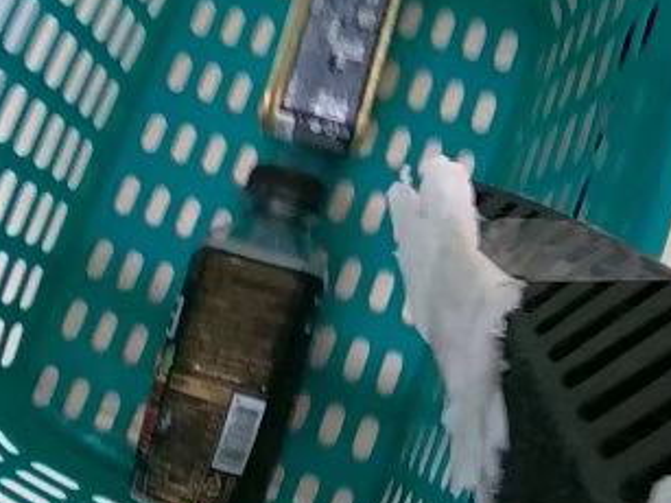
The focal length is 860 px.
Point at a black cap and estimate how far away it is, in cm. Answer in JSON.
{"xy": [272, 180], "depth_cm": 41.0}
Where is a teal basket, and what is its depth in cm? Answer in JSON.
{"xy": [57, 38], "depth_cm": 38.2}
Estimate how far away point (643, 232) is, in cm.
24.0
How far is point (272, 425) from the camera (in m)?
0.381
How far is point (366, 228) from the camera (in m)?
0.441
